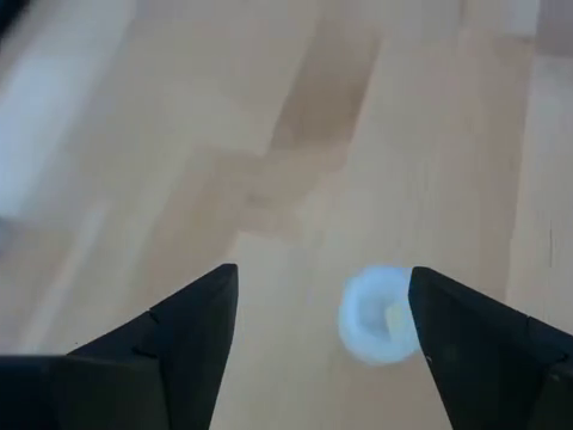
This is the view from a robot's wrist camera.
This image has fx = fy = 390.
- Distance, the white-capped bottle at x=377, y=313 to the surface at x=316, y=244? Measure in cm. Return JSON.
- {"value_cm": 4.8}
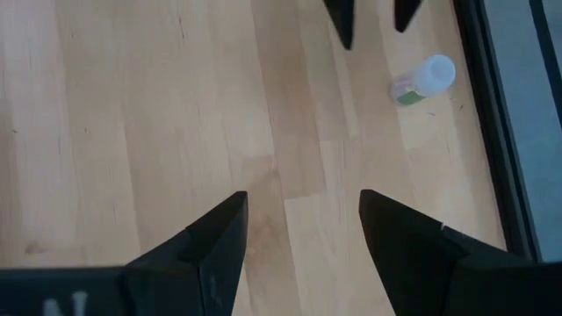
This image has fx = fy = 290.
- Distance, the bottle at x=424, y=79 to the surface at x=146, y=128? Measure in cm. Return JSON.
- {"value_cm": 26.9}
